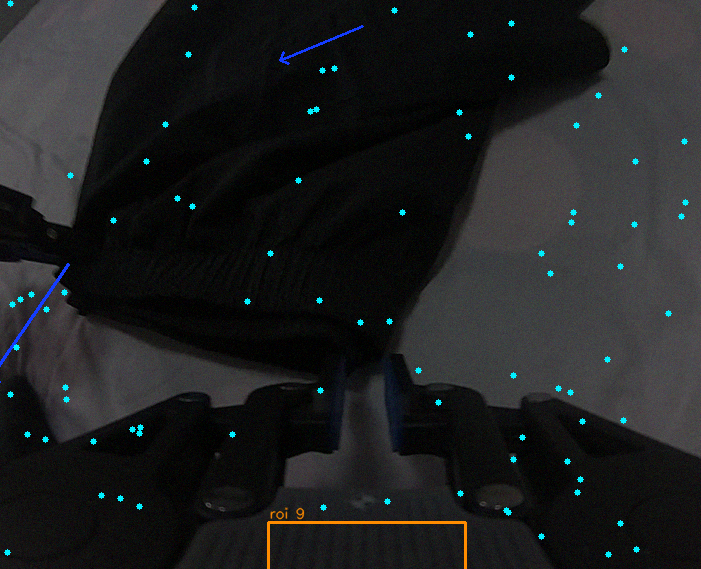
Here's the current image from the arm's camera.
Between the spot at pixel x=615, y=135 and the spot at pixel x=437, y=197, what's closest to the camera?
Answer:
spot at pixel x=437, y=197
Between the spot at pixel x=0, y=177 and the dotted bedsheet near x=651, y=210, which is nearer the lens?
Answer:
dotted bedsheet near x=651, y=210
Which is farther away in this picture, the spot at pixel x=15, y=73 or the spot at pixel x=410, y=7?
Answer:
spot at pixel x=15, y=73
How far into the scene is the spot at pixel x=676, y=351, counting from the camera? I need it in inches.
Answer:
6.2
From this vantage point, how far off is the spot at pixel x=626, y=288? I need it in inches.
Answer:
6.8
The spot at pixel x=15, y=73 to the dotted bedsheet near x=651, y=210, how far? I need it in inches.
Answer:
28.4
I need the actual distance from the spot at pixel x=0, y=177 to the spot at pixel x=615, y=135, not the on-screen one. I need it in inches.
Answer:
19.3
